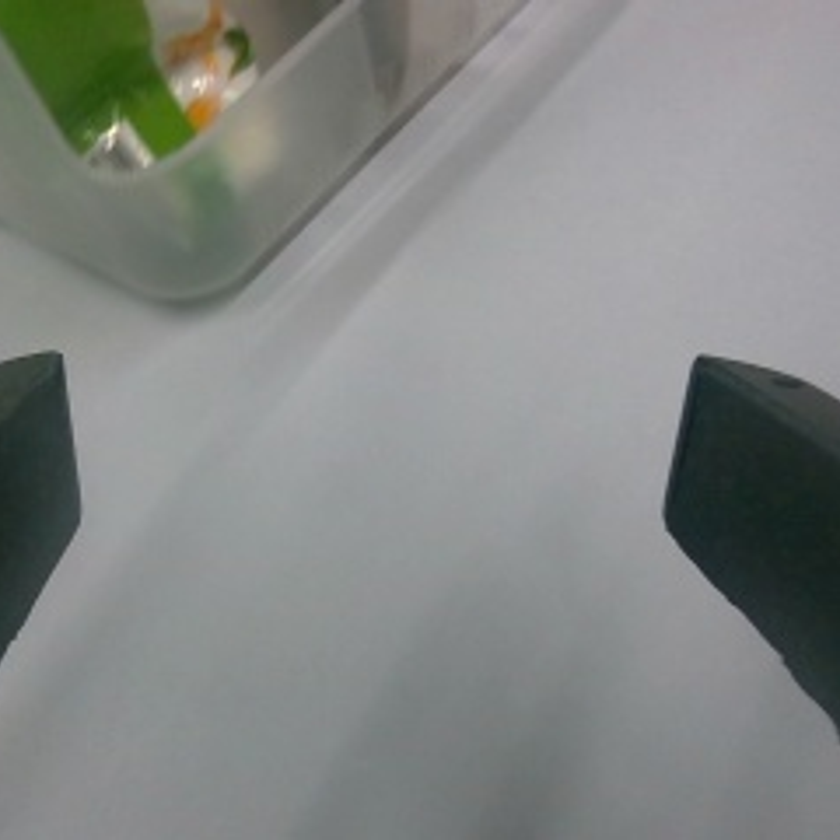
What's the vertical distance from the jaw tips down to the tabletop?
I'd estimate 4.9 cm.

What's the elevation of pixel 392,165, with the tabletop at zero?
Its height is 0.0 cm.

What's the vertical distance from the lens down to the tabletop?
It's 14.6 cm up.

